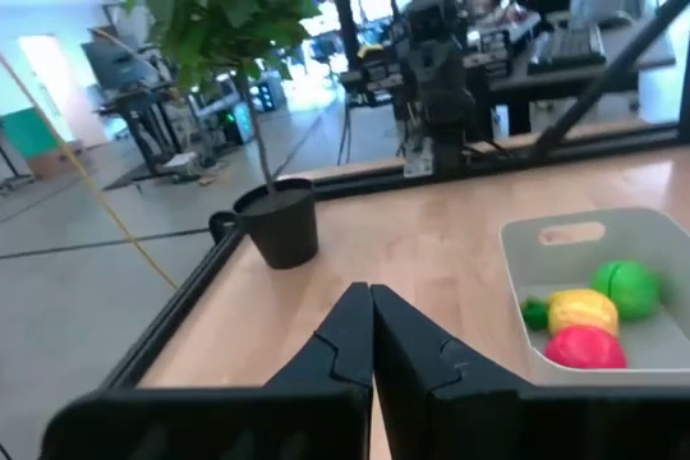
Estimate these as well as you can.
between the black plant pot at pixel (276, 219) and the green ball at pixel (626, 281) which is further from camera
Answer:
black plant pot
